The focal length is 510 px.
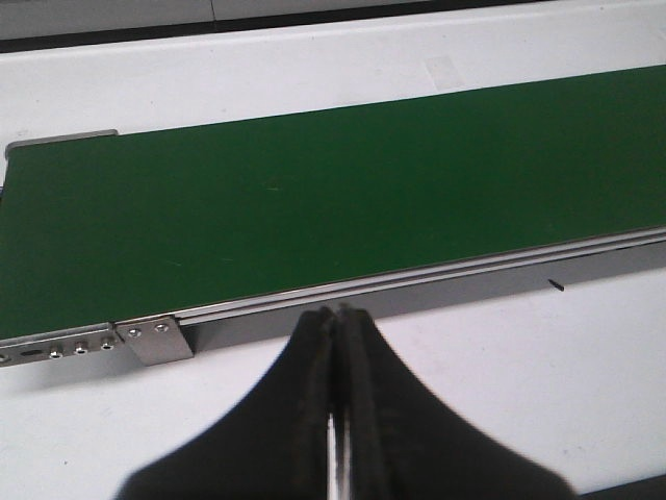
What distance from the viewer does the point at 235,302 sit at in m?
0.312

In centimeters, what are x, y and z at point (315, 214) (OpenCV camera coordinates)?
(-1.2, -0.9, 34.6)

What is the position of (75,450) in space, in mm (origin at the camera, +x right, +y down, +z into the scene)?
(-164, 142, 327)

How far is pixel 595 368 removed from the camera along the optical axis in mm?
366

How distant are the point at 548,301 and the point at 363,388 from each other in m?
0.352

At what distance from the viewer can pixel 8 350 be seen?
0.292 metres

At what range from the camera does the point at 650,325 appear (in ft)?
1.265

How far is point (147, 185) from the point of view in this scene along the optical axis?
0.356 metres

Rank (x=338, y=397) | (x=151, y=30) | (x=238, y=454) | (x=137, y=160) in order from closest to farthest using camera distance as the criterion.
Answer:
(x=238, y=454) → (x=338, y=397) → (x=137, y=160) → (x=151, y=30)

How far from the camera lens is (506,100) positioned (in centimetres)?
41.1

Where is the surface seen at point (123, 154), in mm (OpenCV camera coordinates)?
(-152, -52, 370)

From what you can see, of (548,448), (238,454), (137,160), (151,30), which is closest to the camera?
(238,454)

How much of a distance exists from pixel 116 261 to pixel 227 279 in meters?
0.072

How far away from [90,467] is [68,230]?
0.149 meters

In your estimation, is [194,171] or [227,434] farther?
[194,171]

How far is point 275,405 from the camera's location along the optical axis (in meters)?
0.077

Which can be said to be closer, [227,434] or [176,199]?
[227,434]

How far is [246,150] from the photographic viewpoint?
376mm

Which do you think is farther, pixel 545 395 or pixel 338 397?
pixel 545 395

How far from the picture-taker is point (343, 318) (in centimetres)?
11.0

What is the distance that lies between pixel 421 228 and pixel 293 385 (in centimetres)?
26.8

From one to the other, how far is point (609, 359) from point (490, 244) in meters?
0.131

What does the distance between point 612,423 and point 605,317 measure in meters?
0.078
